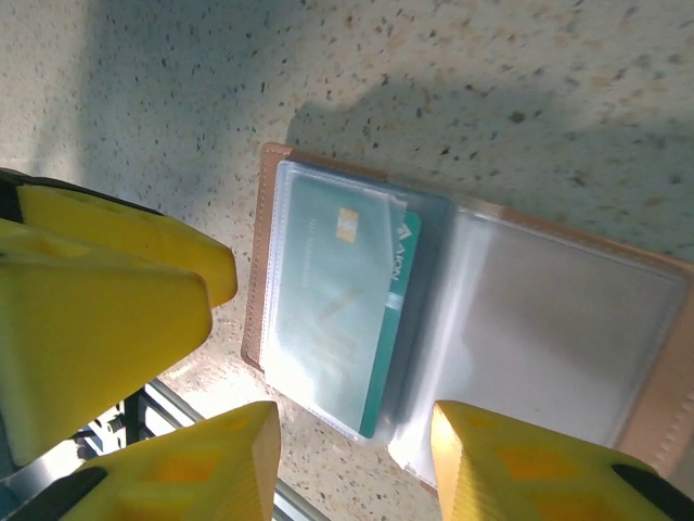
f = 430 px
To be level with the teal credit card at x=336, y=317, the gripper must still advance 0.06 meters.
To bring the tool in line with the bare brown cover at x=658, y=428, nudge it right.
From the hand camera's perspective, the bare brown cover at x=658, y=428 is offset from the gripper centerline by 0.01 meters down.
